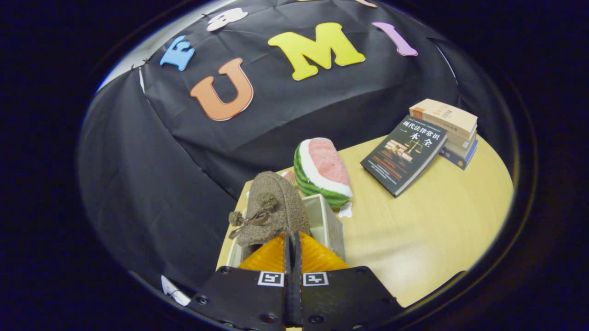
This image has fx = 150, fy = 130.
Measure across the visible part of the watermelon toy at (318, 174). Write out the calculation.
Actual span ≈ 14.0 cm
Opposite edges: (297, 181), (344, 167)
Apparent span = √((344 − 297)² + (181 − 167)²) = 49 px
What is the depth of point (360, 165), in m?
0.51
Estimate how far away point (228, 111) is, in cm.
58.9
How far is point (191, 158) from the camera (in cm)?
69.1
